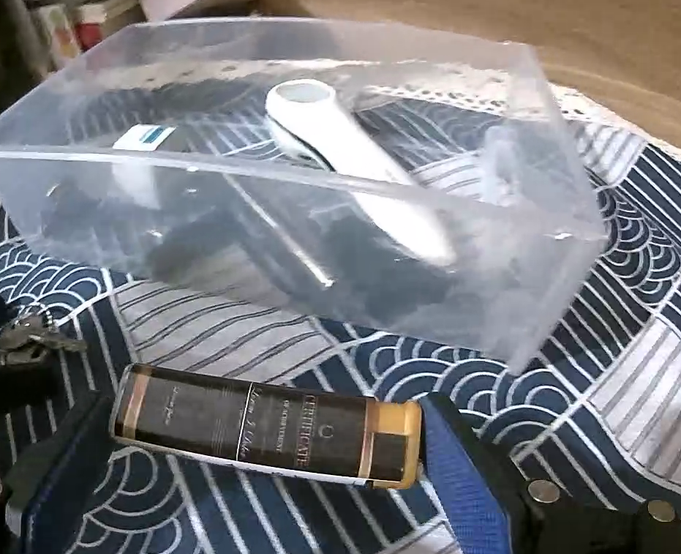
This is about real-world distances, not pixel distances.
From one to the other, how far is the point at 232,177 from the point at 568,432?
154mm

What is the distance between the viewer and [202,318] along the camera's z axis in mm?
179

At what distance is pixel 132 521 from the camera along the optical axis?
0.124 meters

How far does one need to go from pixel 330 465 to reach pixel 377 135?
224mm

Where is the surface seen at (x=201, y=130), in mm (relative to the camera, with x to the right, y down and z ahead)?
(-91, -99, 282)

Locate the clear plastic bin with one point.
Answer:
(553, 268)

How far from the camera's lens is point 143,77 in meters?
0.279

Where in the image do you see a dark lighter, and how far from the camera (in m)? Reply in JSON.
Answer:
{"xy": [268, 436], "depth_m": 0.100}

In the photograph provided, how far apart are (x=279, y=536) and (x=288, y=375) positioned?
61 millimetres

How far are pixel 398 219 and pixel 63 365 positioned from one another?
0.481 ft

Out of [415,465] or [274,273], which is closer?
[415,465]

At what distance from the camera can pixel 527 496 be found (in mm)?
73

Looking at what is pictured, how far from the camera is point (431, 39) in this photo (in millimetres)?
229

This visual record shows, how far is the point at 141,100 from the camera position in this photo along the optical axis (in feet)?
0.941

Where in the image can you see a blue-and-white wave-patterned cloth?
(677,356)

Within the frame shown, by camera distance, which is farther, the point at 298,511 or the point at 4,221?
the point at 4,221

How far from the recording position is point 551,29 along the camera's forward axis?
0.966 feet

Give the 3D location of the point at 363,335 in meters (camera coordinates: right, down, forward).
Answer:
(0.010, 0.023, 0.178)

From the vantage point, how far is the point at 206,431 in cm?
9.8
